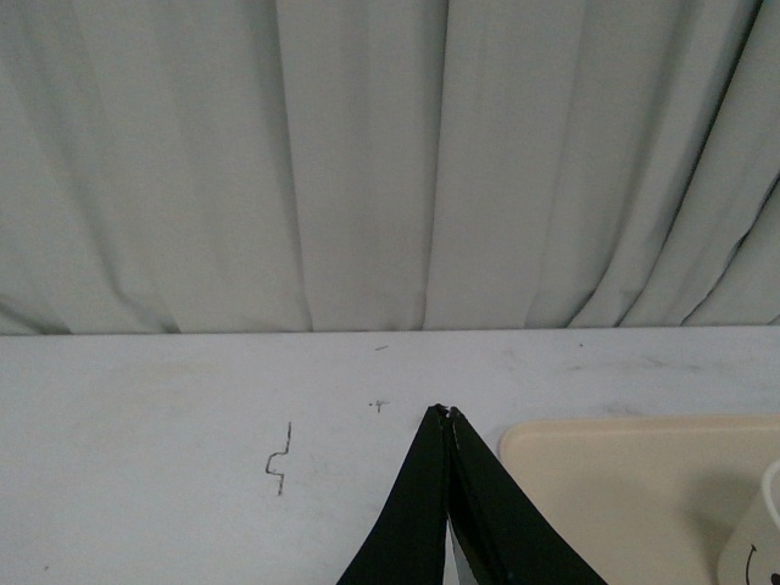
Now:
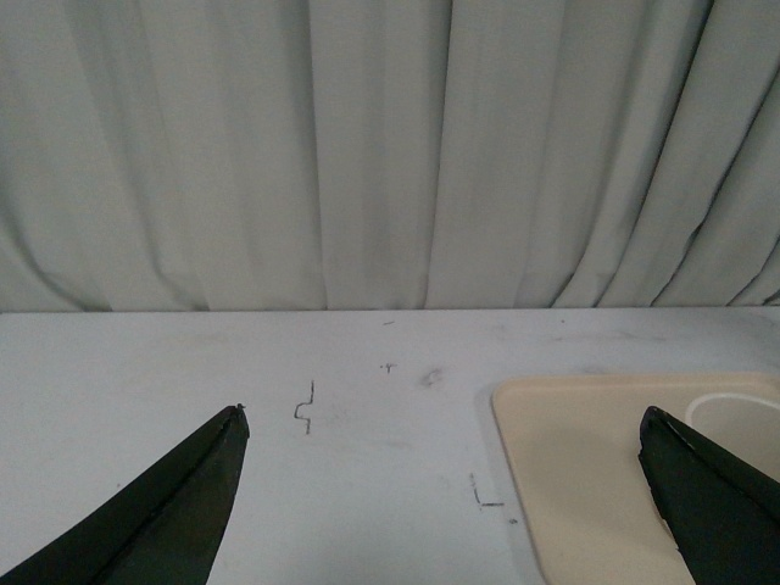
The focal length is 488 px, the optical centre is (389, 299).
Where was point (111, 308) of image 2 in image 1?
[69, 331]
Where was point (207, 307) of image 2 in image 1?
[177, 329]
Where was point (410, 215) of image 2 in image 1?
[403, 227]
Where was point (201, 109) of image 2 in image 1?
[149, 105]
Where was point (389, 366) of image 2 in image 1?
[380, 403]
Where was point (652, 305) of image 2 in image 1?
[683, 323]
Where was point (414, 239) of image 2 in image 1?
[410, 254]
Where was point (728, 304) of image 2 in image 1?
[770, 322]
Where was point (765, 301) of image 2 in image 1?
out of view
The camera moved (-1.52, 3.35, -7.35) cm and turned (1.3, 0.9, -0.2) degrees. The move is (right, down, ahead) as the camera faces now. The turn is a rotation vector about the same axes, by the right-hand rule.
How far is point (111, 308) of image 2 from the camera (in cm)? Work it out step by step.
In image 1: (69, 331)
Lens distortion: small
Without the rotation = (69, 331) rotated by (-1.3, -0.9, 0.2) degrees = (57, 341)
Parallax in x = 57 - 111 = -54 px
Pixels from centre = 57 - 389 = -332 px
Depth = (focal length * move right - pixels from centre * move ahead) / parallax = (488 * (-1.52) - (-332) * (-7.35)) / (-54) = (-741.76 - 2440.2) / (-54) = -3181.96 / (-54) = 58.9 cm
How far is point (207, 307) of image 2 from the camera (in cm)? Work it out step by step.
In image 1: (177, 329)
Lens distortion: small
Without the rotation = (177, 329) rotated by (-1.3, -0.9, 0.2) degrees = (167, 340)
Parallax in x = 167 - 207 = -40 px
Pixels from centre = 167 - 389 = -222 px
Depth = (focal length * move right - pixels from centre * move ahead) / parallax = (488 * (-1.52) - (-222) * (-7.35)) / (-40) = (-741.76 - 1631.7) / (-40) = -2373.46 / (-40) = 59.3 cm
